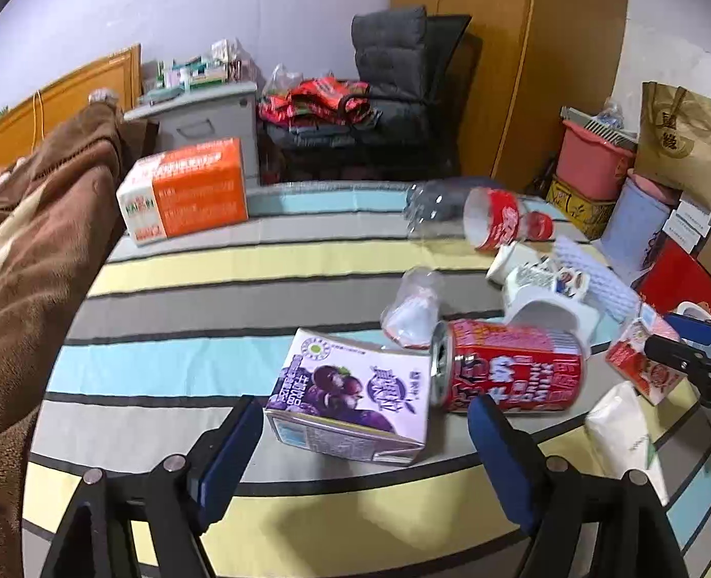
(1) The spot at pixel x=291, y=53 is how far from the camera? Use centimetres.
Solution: 103.9 cm
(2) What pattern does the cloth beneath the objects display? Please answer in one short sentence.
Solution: The cloth displays a pattern of coloured stripes.
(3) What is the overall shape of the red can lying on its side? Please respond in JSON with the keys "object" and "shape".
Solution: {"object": "red can", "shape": "cylinder"}
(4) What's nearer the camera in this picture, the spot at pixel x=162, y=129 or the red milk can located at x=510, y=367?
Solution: the red milk can located at x=510, y=367
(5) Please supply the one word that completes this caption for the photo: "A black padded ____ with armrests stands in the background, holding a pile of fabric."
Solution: Chair
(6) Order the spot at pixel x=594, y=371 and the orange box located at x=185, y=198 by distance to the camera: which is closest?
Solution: the spot at pixel x=594, y=371
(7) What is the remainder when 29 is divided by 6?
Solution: The remainder is 5.
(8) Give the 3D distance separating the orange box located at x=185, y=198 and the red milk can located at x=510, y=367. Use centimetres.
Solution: 28.9 cm
